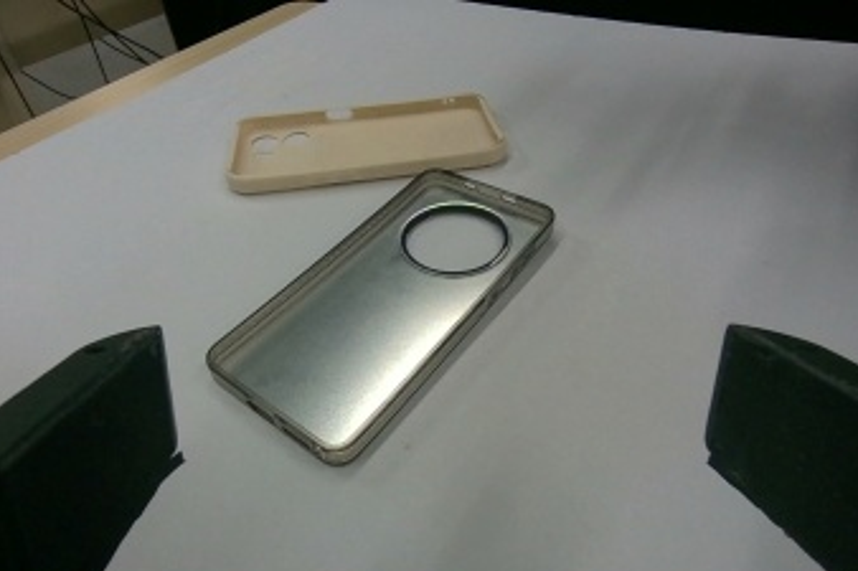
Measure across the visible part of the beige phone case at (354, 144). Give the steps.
Real span ≈ 17.0 cm
Opposite edges: (232, 158), (497, 128)
Span in pixels = √((497 - 232)² + (158 - 128)²) = 267 px
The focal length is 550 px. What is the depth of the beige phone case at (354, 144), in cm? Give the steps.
Depth = focal length · real span / span in pixels = 550 · 17.0 / 267 = 35.0 cm
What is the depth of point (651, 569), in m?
0.167
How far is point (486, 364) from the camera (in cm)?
22.8
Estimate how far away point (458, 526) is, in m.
0.181
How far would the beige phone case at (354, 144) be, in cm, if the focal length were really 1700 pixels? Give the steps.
Depth = focal length · real span / span in pixels = 1700 · 17.0 / 267 = 108.2 cm
